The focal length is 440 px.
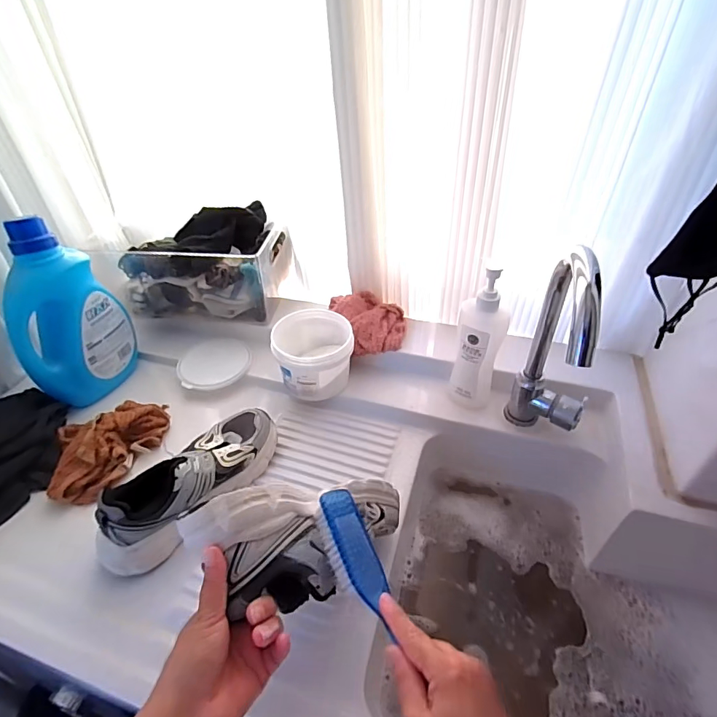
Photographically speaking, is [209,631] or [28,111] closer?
[209,631]

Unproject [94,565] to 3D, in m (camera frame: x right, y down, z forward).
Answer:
(-0.309, 0.242, 0.510)

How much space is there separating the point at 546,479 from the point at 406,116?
0.55 meters

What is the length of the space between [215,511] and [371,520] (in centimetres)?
17.5

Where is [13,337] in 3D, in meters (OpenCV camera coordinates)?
(-0.471, -0.028, 0.597)

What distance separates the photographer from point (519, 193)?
57.8 cm

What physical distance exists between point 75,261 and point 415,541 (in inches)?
24.83

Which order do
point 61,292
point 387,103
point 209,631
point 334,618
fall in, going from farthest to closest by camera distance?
point 61,292 > point 387,103 > point 334,618 > point 209,631

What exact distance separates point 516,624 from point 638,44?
654 millimetres

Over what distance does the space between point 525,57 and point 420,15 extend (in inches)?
4.83

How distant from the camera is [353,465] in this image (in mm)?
625

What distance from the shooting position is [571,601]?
55.2cm

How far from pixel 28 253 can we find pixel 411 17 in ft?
1.83

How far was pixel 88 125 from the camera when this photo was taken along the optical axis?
2.323 ft

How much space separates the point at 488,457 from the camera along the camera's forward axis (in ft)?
2.29

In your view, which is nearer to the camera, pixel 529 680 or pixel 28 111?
pixel 529 680

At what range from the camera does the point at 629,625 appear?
528 mm

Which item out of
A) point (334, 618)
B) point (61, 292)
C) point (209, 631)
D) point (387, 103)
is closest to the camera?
point (209, 631)

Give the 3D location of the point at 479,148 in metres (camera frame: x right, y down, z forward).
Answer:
(0.152, -0.264, 0.549)

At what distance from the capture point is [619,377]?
25.31 inches

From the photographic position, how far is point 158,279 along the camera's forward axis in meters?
0.76

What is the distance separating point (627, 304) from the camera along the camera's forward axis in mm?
632

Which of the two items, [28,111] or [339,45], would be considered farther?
[28,111]
